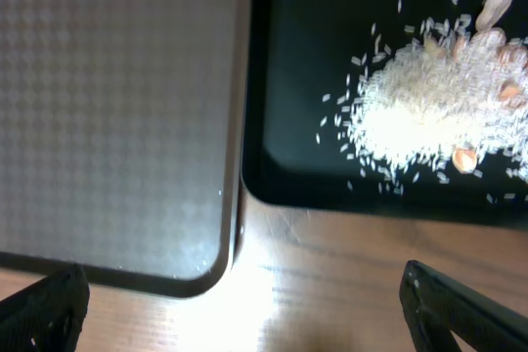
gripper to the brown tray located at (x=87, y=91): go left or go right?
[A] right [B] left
[B]

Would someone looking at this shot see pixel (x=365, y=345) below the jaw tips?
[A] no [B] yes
[B]

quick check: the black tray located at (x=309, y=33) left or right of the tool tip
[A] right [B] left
[A]

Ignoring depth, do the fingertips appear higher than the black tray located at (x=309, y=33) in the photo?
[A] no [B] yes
[A]

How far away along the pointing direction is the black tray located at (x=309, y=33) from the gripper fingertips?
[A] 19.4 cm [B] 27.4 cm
[A]

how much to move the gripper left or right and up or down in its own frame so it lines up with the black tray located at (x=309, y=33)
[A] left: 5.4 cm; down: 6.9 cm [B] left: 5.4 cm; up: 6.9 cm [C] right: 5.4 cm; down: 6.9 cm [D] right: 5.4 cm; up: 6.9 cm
[D]

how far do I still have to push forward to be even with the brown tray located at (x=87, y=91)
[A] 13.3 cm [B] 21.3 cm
[B]

